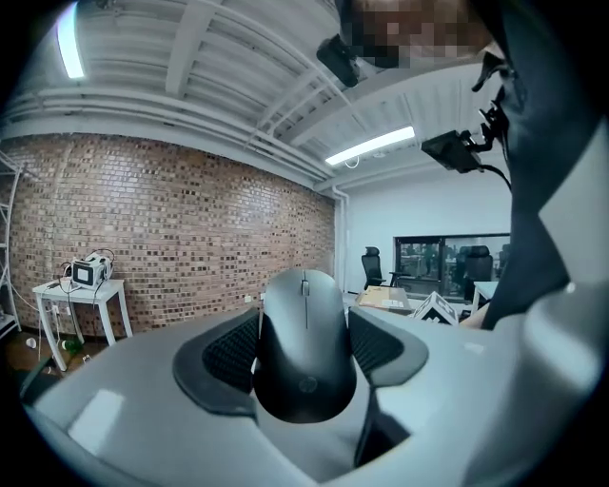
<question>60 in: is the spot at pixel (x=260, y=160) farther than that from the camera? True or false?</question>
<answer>true</answer>
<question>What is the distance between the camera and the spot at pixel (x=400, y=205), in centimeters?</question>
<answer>257.4 cm</answer>
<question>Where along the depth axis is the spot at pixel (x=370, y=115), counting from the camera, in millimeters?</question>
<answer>1563 mm</answer>
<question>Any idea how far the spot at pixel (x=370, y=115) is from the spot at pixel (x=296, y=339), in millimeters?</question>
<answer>2572 mm</answer>
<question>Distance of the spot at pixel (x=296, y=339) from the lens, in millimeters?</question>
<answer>74 mm</answer>
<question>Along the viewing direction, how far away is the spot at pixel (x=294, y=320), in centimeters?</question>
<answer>8.2 cm</answer>
